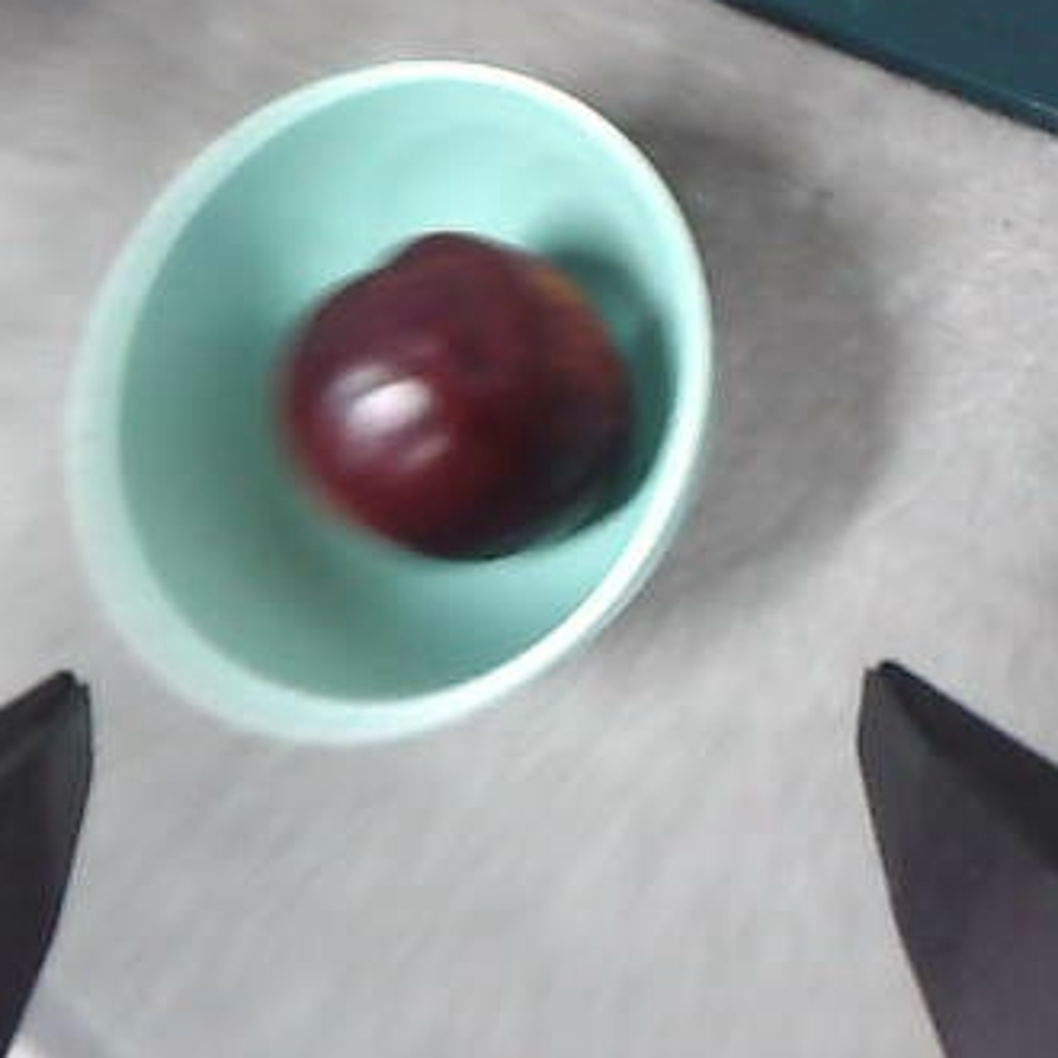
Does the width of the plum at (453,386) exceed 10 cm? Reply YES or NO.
NO
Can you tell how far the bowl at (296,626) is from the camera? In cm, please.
26.5
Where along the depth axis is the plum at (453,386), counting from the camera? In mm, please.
239
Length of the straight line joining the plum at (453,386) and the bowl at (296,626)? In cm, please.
5.9
